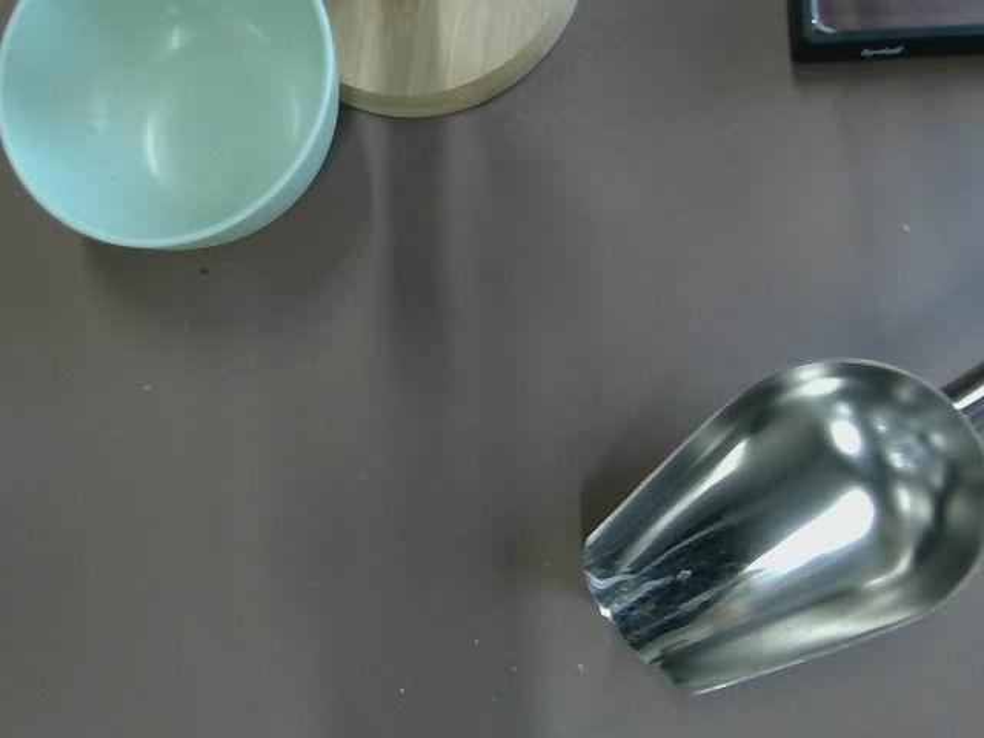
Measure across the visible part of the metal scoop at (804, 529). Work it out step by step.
Physical span ≈ 10.3 cm
Endpoints: (755, 385), (844, 646)
Span in pixels = √((844 - 755)² + (646 - 385)²) = 276 px
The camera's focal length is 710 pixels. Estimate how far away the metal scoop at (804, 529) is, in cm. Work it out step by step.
Depth = focal length · physical span / span in pixels = 710 · 10.3 / 276 = 26.5 cm
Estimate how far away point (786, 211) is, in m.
0.298
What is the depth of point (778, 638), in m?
0.273
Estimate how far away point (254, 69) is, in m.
0.318
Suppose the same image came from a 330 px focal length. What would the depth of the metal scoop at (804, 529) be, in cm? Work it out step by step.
Depth = focal length · physical span / span in pixels = 330 · 10.3 / 276 = 12.3 cm
